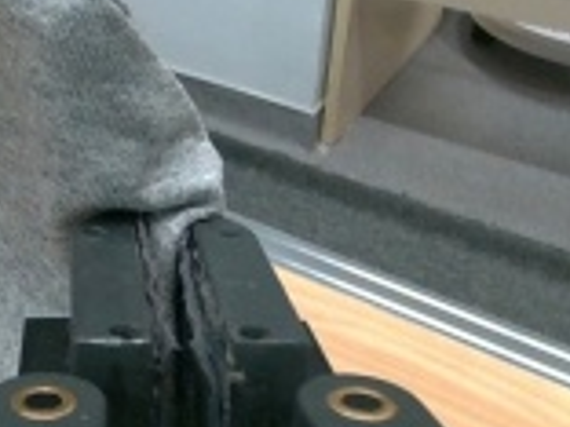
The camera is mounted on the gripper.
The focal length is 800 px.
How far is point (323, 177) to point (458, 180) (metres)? 0.23 m
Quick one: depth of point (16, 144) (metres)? 0.12 m
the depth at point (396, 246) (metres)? 1.38 m
